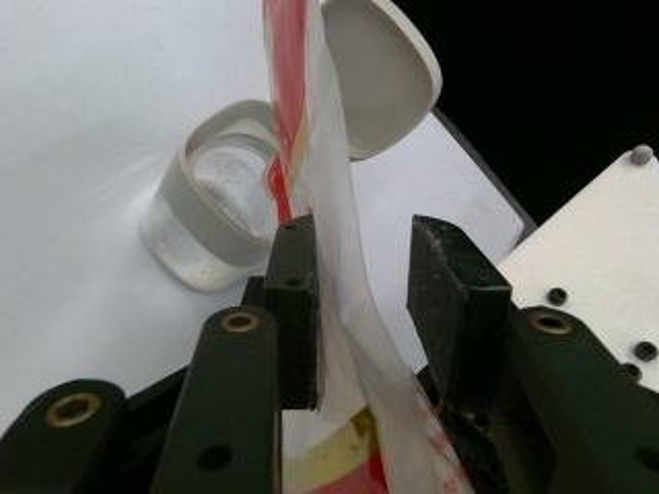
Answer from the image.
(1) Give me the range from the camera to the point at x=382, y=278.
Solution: 38.2 cm
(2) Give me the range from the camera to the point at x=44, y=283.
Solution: 25.0 cm
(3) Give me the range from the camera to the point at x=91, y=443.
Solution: 5.2 cm
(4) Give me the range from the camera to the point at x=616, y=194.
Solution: 13.2 cm
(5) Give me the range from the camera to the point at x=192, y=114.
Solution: 33.5 cm
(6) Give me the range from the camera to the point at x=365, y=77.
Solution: 22.0 cm
